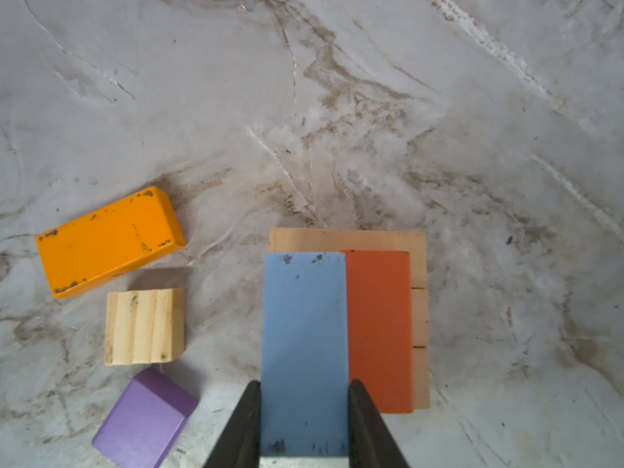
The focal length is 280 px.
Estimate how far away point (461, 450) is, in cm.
13.5
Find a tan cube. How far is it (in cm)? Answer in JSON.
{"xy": [144, 331], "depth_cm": 12.2}
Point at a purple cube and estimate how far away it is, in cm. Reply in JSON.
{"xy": [136, 437], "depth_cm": 11.6}
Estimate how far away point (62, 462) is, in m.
0.128
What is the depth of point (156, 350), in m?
0.121
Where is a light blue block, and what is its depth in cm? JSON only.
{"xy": [304, 323], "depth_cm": 9.1}
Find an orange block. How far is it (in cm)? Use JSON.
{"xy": [100, 246], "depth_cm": 12.6}
